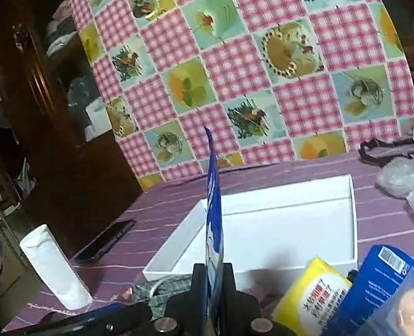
[request] What's the camera depth reading for the blue packet at column 385, row 291?
[reply] 16.5 cm
[request] What's the camera depth reading for the yellow packet at column 315, row 301?
[reply] 16.1 cm
[request] What's the camera depth reading for the point at column 269, row 300?
[reply] 26.1 cm
[request] What's the camera depth reading for the point at column 198, row 311?
[reply] 8.6 cm
